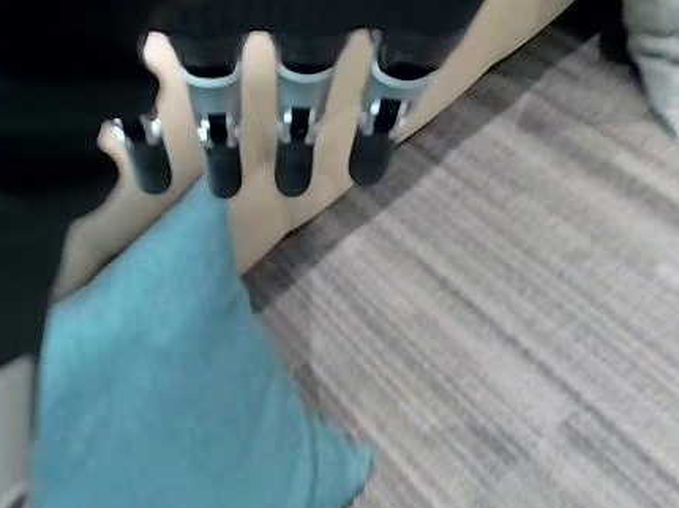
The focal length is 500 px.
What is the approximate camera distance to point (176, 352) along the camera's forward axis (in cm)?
39.1

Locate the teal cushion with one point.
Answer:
(179, 445)

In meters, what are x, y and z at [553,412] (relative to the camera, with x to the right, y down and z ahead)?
(0.235, 0.178, 0.599)

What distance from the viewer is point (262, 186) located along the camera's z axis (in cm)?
55.7

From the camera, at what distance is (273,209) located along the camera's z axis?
1.953 feet

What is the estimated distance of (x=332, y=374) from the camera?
24.82 inches

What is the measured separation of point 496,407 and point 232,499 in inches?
12.82

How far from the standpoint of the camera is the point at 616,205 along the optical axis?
708 millimetres

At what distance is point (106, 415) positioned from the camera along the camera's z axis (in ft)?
1.21

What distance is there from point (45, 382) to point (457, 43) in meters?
0.38

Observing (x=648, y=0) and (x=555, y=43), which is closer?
(x=648, y=0)

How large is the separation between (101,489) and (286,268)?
38.9cm

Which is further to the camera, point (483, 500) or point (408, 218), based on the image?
point (408, 218)

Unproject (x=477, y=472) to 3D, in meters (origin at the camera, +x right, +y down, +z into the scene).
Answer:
(0.149, 0.241, 0.575)

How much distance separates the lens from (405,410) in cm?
60.8

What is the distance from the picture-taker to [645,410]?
595mm

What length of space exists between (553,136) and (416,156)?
0.19m

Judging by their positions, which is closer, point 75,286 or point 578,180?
point 75,286
